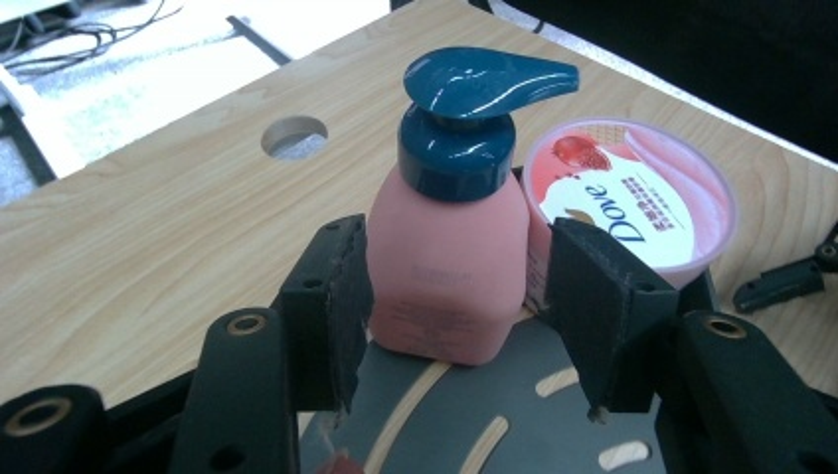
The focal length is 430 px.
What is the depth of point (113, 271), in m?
0.26
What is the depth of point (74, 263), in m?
0.26
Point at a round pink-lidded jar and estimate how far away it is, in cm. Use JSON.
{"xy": [615, 176], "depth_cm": 20.2}
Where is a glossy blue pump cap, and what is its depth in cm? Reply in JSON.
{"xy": [469, 83], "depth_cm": 12.1}
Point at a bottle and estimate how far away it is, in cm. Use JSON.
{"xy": [449, 214], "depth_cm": 14.3}
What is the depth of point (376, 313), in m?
0.18
